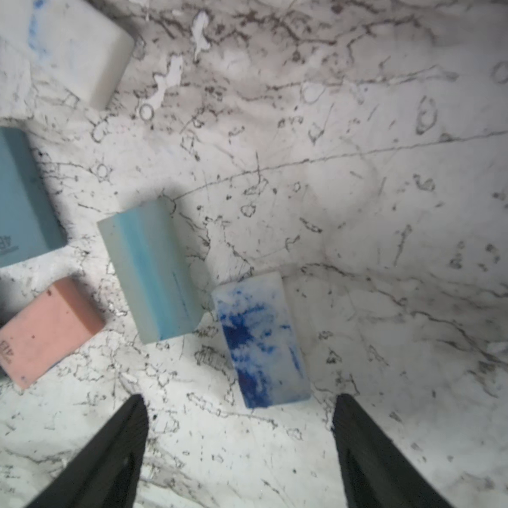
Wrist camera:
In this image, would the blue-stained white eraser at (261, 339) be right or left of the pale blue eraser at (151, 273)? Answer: right
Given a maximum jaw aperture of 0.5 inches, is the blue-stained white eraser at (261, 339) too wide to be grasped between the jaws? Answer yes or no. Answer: yes
